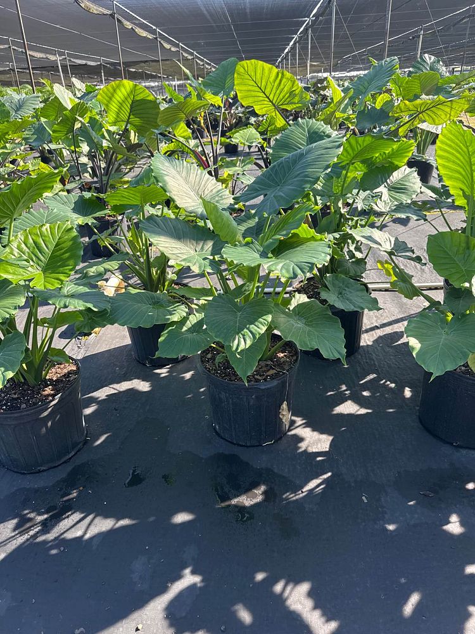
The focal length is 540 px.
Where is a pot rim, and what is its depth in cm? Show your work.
Pixel: (254, 384)
Edges: (204, 375), (294, 373)
Size in pixels = √((294 − 204)² + (375 − 373)²) = 90 px
Physical size ≈ 29.1 cm
Distance = focal length × physical size ÷ size in pixels = 540 × 29.1 ÷ 90 = 174.6 cm
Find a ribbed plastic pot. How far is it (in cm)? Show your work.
Pixel: (251, 407)
Edges: (211, 407), (291, 409)
Size in pixels = √((291 − 211)² + (409 − 407)²) = 80 px
Physical size ≈ 27.0 cm
Distance = focal length × physical size ÷ size in pixels = 540 × 27.0 ÷ 80 = 182.2 cm
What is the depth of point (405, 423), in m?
1.930
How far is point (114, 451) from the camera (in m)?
1.881
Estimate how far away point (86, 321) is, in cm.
172.9
